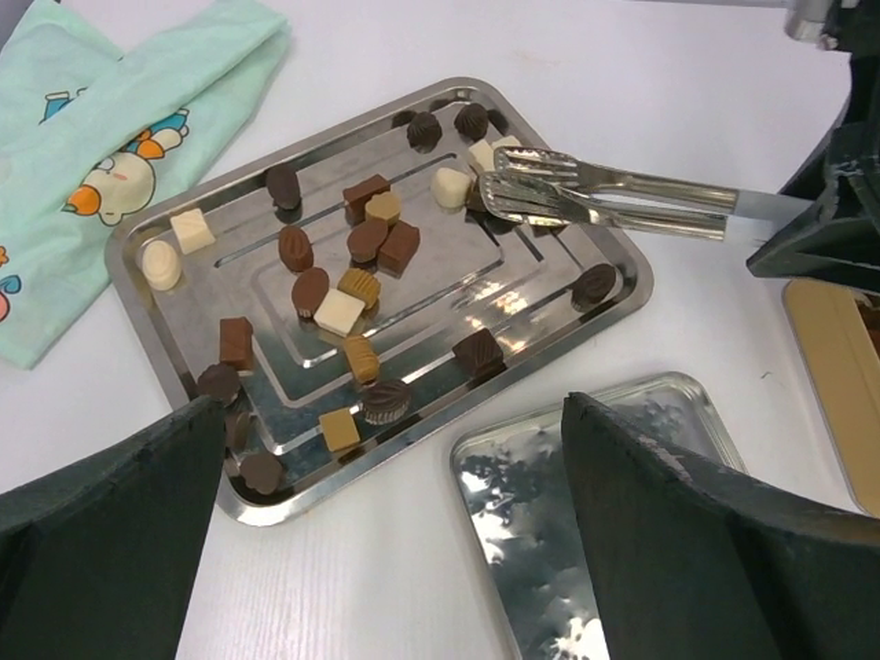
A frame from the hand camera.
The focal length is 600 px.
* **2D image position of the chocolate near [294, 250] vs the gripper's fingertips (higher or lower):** higher
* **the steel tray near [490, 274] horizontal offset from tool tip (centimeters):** right by 7
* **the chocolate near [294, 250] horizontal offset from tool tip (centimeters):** left by 7
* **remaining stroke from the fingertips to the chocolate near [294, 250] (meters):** 0.24
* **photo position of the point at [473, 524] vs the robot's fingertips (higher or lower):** lower
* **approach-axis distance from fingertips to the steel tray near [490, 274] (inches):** 9
